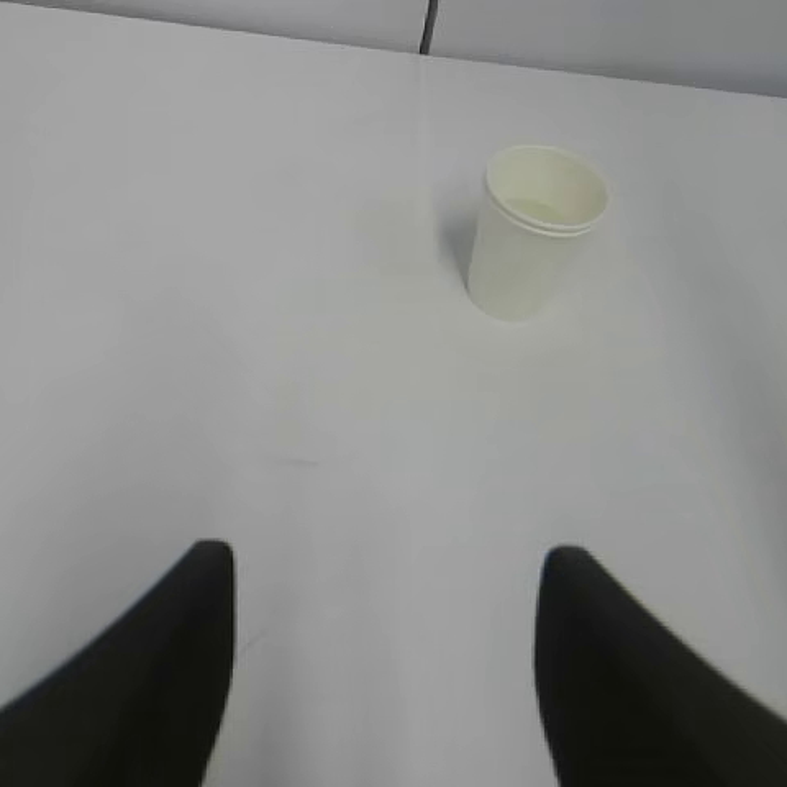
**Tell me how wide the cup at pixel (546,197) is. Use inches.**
About 2.2 in across.

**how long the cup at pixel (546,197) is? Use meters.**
Looks like 0.098 m.

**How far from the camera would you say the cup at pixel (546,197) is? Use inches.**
18.3 in.

